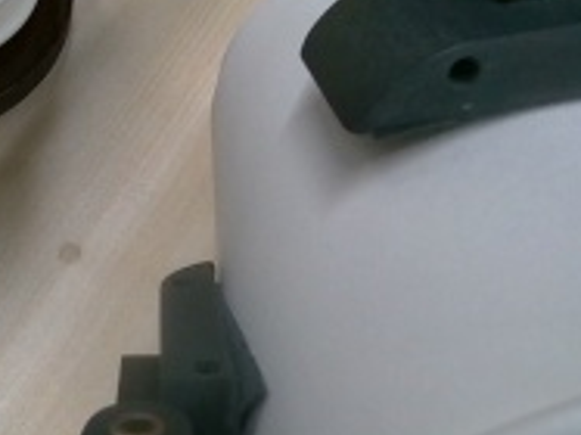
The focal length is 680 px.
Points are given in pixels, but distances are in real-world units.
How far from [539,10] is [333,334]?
38mm

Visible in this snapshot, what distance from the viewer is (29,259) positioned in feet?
0.568

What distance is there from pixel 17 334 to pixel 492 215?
133 millimetres

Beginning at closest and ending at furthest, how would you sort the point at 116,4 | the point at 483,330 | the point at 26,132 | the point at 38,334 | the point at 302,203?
the point at 483,330, the point at 302,203, the point at 38,334, the point at 26,132, the point at 116,4

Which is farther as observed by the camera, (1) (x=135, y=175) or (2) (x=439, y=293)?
(1) (x=135, y=175)

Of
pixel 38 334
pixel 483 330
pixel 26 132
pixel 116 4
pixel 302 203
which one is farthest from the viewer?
pixel 116 4

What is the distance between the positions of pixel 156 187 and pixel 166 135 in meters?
0.018

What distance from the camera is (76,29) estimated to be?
0.208m

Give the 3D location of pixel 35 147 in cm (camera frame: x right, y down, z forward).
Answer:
(-7.3, -2.0, 18.7)

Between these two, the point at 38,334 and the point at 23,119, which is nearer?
the point at 38,334

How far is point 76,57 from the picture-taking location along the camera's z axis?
8.01 inches

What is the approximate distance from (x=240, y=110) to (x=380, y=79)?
51 millimetres

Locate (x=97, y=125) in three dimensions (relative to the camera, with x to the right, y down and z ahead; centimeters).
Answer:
(-5.7, -2.7, 19.7)

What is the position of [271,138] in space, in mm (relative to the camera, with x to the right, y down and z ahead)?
(-3, -11, 101)

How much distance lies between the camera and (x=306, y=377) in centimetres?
7.5

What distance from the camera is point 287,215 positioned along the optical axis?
8.9cm

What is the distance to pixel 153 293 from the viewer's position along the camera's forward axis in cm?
18.2

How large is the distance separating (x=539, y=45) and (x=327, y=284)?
32 millimetres

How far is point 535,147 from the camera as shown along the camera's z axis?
7.5 centimetres

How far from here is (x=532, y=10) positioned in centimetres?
7.4

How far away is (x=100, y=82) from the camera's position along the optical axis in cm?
20.3

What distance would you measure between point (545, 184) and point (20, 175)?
0.489 feet

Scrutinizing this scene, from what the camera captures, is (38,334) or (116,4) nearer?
(38,334)
